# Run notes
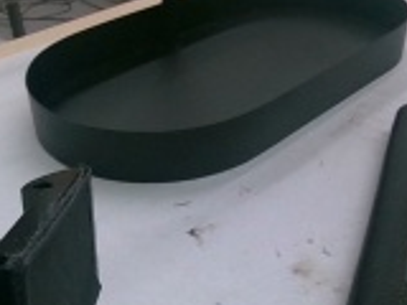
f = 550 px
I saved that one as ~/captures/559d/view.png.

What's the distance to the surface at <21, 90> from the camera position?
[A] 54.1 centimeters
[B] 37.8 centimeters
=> [B] 37.8 centimeters
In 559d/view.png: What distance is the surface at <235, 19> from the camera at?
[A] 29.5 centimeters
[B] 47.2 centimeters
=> [B] 47.2 centimeters
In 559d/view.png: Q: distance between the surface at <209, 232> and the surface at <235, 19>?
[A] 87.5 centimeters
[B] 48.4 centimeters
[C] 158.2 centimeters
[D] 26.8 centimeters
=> [D] 26.8 centimeters
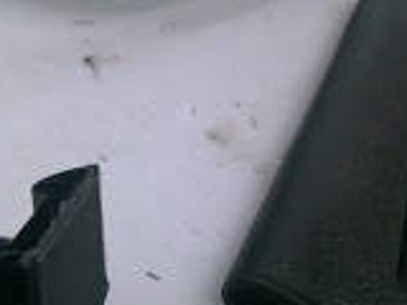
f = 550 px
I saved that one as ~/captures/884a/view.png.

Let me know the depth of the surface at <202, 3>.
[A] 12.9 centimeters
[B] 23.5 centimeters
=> [B] 23.5 centimeters
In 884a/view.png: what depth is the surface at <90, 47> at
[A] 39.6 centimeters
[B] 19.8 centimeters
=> [B] 19.8 centimeters
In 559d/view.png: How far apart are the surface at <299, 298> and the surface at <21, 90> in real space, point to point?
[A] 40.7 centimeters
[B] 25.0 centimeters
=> [B] 25.0 centimeters
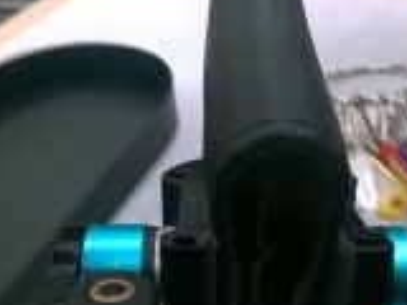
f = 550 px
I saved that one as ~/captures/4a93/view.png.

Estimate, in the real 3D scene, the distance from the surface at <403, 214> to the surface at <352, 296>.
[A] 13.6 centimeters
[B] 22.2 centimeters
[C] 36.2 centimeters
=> [B] 22.2 centimeters
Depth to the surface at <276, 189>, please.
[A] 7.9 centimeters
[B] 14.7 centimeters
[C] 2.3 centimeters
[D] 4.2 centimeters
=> [A] 7.9 centimeters
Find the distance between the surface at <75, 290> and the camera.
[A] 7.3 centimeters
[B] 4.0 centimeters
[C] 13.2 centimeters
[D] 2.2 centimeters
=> [A] 7.3 centimeters
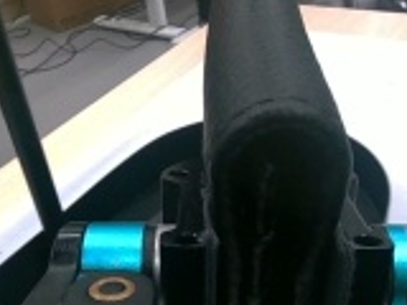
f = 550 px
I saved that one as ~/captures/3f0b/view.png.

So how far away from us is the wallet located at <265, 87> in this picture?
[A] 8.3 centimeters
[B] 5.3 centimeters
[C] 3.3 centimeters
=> [A] 8.3 centimeters
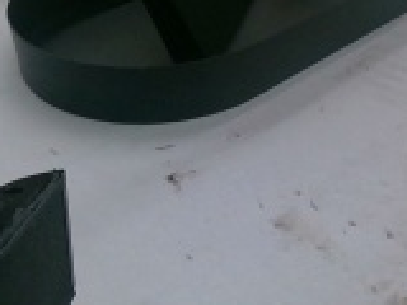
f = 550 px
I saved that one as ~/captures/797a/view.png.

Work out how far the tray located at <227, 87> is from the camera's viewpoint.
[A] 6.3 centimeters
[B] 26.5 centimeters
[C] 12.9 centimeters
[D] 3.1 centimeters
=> [B] 26.5 centimeters
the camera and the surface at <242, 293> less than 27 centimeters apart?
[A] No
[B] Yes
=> [B] Yes
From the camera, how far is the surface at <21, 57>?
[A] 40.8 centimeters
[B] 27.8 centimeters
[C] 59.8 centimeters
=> [B] 27.8 centimeters
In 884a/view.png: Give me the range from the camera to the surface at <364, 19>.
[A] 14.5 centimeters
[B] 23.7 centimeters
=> [B] 23.7 centimeters
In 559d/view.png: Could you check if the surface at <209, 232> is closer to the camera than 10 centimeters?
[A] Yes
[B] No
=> [B] No
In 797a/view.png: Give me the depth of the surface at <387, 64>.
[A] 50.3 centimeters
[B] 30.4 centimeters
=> [B] 30.4 centimeters
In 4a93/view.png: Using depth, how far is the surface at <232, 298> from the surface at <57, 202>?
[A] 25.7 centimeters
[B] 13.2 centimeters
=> [A] 25.7 centimeters
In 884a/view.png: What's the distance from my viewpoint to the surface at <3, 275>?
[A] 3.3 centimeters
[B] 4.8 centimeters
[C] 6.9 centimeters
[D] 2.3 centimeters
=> [C] 6.9 centimeters
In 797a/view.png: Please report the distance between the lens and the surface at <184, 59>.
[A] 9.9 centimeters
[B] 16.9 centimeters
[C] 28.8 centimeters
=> [C] 28.8 centimeters
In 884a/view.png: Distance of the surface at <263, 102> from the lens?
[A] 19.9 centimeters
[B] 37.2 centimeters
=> [A] 19.9 centimeters
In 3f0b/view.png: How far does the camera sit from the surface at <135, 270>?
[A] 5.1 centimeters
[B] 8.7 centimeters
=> [B] 8.7 centimeters
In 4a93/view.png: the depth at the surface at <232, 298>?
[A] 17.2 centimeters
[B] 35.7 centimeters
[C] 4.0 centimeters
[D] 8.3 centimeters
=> [D] 8.3 centimeters
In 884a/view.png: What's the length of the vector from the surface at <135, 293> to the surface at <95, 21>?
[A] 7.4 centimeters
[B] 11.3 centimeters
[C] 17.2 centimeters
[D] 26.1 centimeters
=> [B] 11.3 centimeters
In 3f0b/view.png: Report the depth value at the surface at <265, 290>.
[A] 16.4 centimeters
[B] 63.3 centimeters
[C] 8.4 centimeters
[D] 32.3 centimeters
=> [C] 8.4 centimeters
